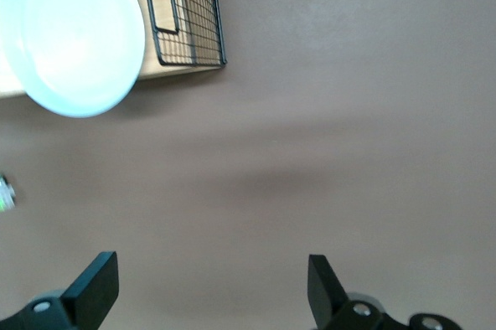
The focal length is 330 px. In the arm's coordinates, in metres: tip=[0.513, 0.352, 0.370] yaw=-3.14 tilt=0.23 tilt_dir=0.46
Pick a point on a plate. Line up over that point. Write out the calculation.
Plate: at (69, 16)
Spot straight below the gripper: (276, 130)
Error right in the picture ≈ -0.228 m
Error up in the picture ≈ 0.160 m
Picture right, in the arm's axes = (cos(yaw), sin(yaw)) = (cos(-3.14), sin(-3.14)) = (-1.000, -0.002)
Picture up, in the arm's axes = (-sin(yaw), cos(yaw)) = (0.002, -1.000)
Move = error right × picture right + error up × picture up = -0.228 × (-1.000, -0.002) + 0.160 × (0.002, -1.000) = (0.228, -0.160) m
Target = tip + move = (0.513, 0.352) + (0.228, -0.160) = (0.741, 0.192) m
Distance to move = √(0.228² + (-0.160)²) = 0.279 m
Lined up already (within 0.02 m)? 0.279 ≥ 0.02, so no
